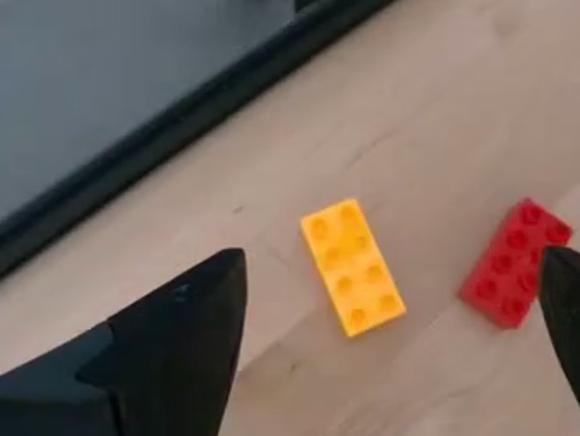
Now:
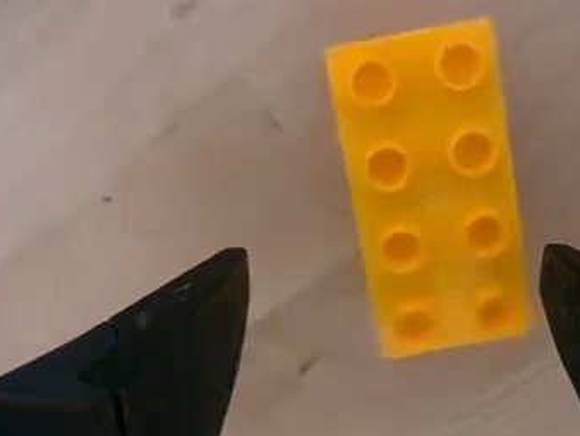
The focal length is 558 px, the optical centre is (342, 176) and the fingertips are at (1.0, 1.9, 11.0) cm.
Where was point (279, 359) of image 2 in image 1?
[278, 366]
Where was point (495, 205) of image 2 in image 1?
[376, 261]
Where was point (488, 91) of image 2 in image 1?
[360, 221]
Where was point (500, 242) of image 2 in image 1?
[382, 276]
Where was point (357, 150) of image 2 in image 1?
[318, 248]
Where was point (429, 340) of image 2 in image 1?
[365, 321]
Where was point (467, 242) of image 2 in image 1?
[369, 277]
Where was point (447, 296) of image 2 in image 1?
[365, 300]
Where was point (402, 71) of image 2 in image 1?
[328, 219]
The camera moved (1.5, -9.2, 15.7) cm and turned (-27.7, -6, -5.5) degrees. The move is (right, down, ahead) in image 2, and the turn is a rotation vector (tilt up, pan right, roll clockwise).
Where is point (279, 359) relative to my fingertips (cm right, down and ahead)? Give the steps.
Same point in image 1: (278, 366)
Lens distortion: small
Without the rotation = (278, 366) rotated by (27.7, 6, 5.5) degrees = (335, 85)
Parallax in y = 85 − 359 = -274 px
Pixels from centre = 85 − 176 = -91 px
Depth = (focal length × move down − pixels from centre × move ahead) / parallax = (558 × (-9.2) − (-91) × 15.7) / (-274) = (-5133.6 − (-1428.7)) / (-274) = -3704.9 / (-274) = 13.5 cm
Right of the camera = (x − centre x) × depth / focal length = (279 − 342) × 13.5 / 558 = -1.5 cm
Down from the camera = (y − centre y) × depth / focal length = (359 − 176) × 13.5 / 558 = 4.4 cm
Offset = (right, down, depth) − fingertips = (-1.5, 4.4, 13.5) − (1.0, 1.9, 11.0) = (-2.5, 2.5, 2.5) cm
Between the fingers? no
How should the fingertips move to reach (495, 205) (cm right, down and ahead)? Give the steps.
Same point in image 1: (376, 261)
Lens distortion: small
Without the rotation = (376, 261) rotated by (27.7, 6, 5.5) degrees = (444, -11)
Parallax in y = -11 − 205 = -216 px
Pixels from centre = -11 − 176 = -187 px
Depth = (focal length × move down − pixels from centre × move ahead) / parallax = (558 × (-9.2) − (-187) × 15.7) / (-216) = (-5133.6 − (-2935.9)) / (-216) = -2197.7 / (-216) = 10.2 cm
Right of the camera = (x − centre x) × depth / focal length = (495 − 342) × 10.2 / 558 = 2.8 cm
Down from the camera = (y − centre y) × depth / focal length = (205 − 176) × 10.2 / 558 = 0.5 cm
Offset = (right, down, depth) − fingertips = (2.8, 0.5, 10.2) − (1.0, 1.9, 11.0) = (1.8, -1.4, -0.8) cm
Between the fingers? maybe
